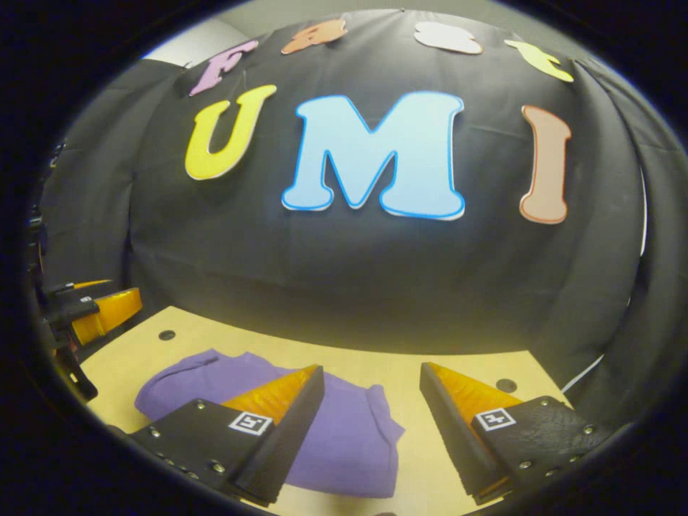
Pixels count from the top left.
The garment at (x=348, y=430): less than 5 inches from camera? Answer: no
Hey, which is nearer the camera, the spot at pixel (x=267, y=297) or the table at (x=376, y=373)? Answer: The table at (x=376, y=373) sits closer.
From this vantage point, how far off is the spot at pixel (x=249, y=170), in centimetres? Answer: Roughly 45.4 centimetres.
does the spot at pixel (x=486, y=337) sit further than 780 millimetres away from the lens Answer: no
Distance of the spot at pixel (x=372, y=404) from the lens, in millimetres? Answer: Close to 312 millimetres.
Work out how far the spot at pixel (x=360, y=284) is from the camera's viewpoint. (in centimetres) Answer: Looks like 44.2 centimetres.
